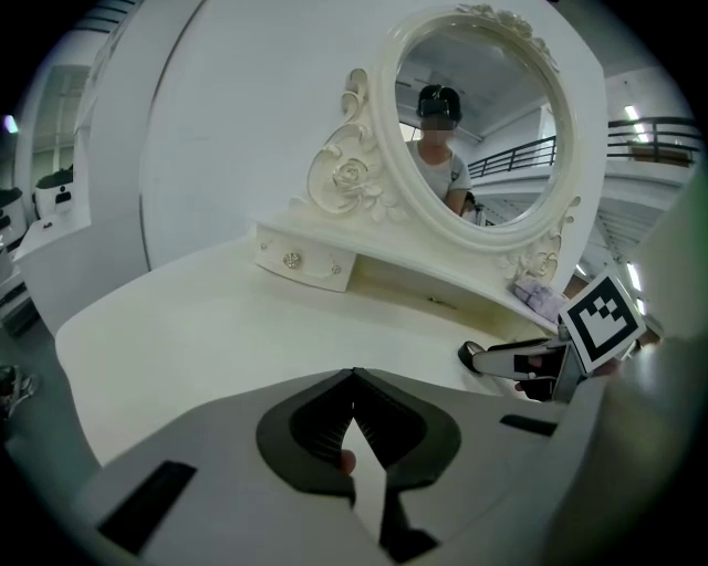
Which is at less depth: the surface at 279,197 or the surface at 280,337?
surface at 280,337

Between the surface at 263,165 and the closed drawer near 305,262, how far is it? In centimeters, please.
28.0

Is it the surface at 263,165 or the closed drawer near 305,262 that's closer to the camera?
closed drawer near 305,262

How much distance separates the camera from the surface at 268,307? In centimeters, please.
19.8

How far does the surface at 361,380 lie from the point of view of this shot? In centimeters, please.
9.1

